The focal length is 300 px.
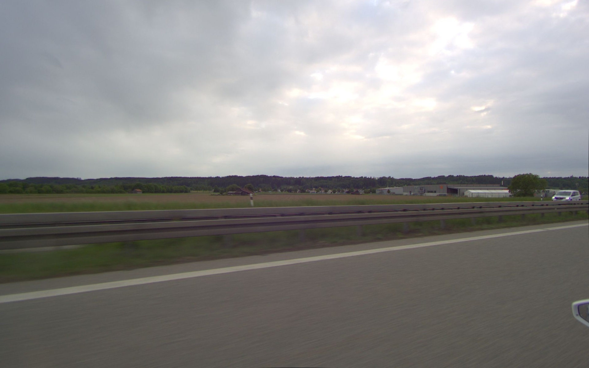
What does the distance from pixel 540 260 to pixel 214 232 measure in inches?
271

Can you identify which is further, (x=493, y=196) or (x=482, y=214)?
(x=493, y=196)

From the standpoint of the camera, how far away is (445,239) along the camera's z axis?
8521 millimetres

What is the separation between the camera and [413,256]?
255 inches

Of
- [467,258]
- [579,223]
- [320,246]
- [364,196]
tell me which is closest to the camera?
[467,258]

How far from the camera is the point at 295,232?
861 cm

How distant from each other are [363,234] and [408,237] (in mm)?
1293

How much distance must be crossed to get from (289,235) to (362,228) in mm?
2381

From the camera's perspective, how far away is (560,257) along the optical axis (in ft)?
21.8

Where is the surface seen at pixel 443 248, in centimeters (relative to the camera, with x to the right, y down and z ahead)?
(354, 144, 729)

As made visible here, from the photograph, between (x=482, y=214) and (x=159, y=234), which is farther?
(x=482, y=214)

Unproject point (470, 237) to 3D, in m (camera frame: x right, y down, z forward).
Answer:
(5.20, 1.47, 9.04)

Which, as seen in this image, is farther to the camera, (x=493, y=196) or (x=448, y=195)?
(x=493, y=196)

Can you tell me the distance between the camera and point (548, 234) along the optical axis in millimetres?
9828

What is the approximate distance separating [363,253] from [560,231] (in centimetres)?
873

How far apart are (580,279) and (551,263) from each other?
1.09 metres

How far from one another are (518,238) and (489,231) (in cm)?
125

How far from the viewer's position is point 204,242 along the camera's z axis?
24.2ft

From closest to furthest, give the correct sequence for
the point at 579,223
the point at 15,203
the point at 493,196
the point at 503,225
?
the point at 503,225, the point at 579,223, the point at 15,203, the point at 493,196

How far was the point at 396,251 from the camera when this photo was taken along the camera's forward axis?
6817 mm

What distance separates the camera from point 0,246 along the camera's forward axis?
464cm

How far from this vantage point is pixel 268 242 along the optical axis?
24.4ft

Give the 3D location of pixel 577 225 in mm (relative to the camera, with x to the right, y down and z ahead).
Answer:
(11723, 1575, 12606)
